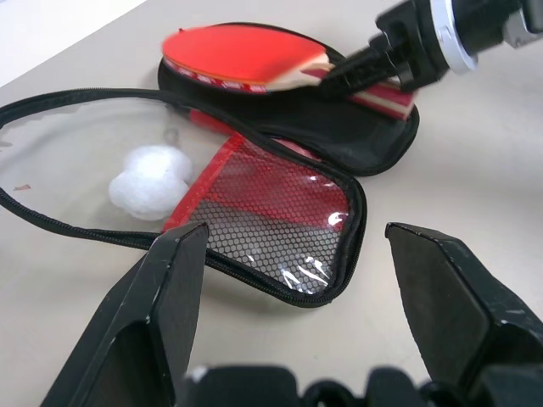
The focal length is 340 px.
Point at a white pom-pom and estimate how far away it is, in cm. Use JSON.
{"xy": [149, 188], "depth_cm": 22.1}
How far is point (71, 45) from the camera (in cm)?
40.2
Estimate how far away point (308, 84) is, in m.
0.292
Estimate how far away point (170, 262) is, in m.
0.070
